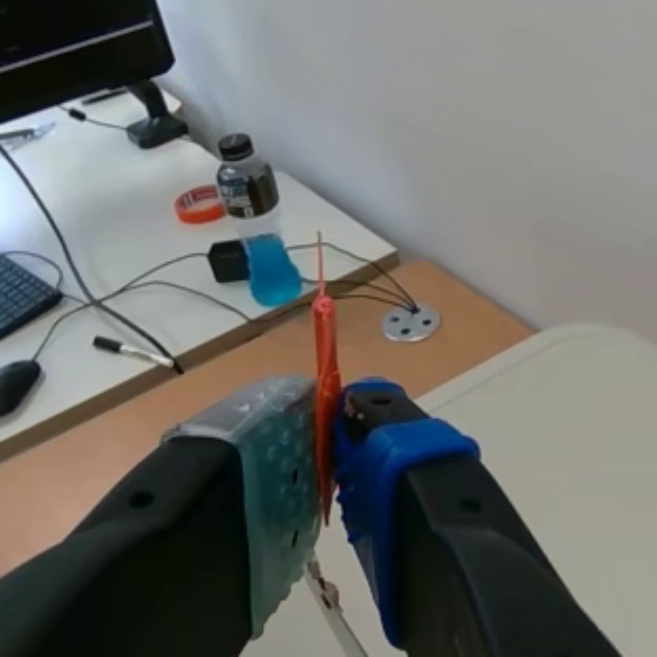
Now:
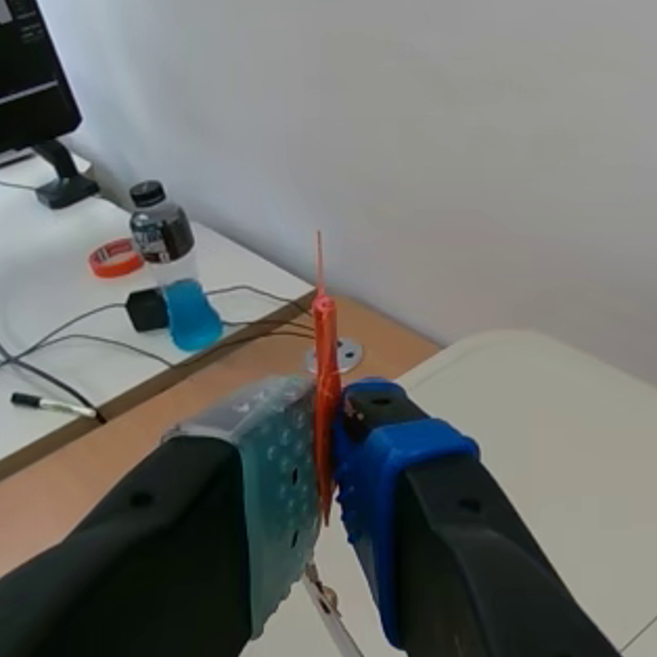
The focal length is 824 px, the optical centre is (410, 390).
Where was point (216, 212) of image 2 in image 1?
[303, 164]
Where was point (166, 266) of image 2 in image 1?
[250, 221]
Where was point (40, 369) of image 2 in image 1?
[122, 314]
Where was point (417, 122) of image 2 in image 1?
[515, 91]
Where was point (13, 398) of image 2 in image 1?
[95, 341]
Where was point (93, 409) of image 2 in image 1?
[171, 358]
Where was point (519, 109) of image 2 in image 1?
[625, 88]
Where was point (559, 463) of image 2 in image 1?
[637, 475]
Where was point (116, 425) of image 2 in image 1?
[192, 376]
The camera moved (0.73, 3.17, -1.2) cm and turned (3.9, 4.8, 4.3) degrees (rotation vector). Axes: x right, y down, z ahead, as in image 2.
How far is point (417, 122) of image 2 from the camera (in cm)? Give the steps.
In image 1: (515, 91)
Lens distortion: small
Corrected for the turn = (515, 91) rotated by (-3.9, -4.8, -4.3) degrees = (424, 150)
Disparity in y = 150 - 122 = 28 px
Pixels from centre = 150 - 390 = -240 px
Depth = (focal length * move down - pixels from centre * move ahead) / disparity = (824 * 3.17 - (-240) * (-1.2)) / 28 = (2612.08 - 288) / 28 = 2324.08 / 28 = 83.0 cm
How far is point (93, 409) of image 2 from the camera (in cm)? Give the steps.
In image 1: (171, 358)
Lens distortion: small
Corrected for the turn = (171, 358) rotated by (-3.9, -4.8, -4.3) degrees = (94, 435)
Disparity in y = 435 - 409 = 26 px
Pixels from centre = 435 - 390 = 45 px
Depth = (focal length * move down - pixels from centre * move ahead) / disparity = (824 * 3.17 - 45 * (-1.2)) / 26 = (2612.08 - (-54)) / 26 = 2666.08 / 26 = 102.5 cm
